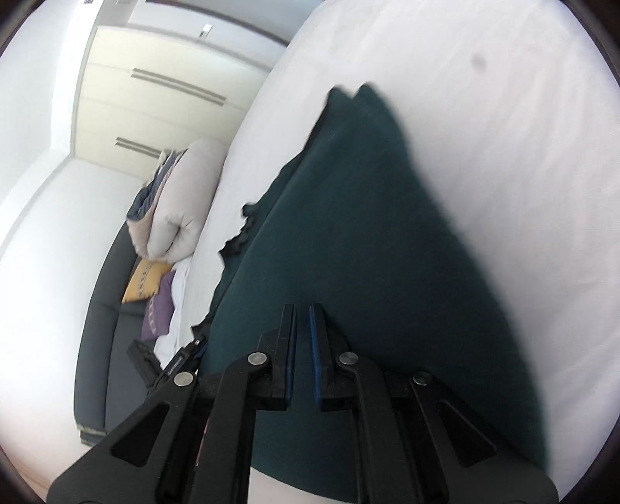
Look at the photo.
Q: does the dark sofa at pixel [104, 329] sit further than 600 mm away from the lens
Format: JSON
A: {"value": true}
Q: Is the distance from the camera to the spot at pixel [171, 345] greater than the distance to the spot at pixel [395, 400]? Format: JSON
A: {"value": true}
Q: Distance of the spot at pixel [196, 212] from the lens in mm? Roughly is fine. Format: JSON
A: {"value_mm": 1030}
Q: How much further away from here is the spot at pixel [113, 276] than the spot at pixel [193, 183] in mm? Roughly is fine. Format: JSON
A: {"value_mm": 323}
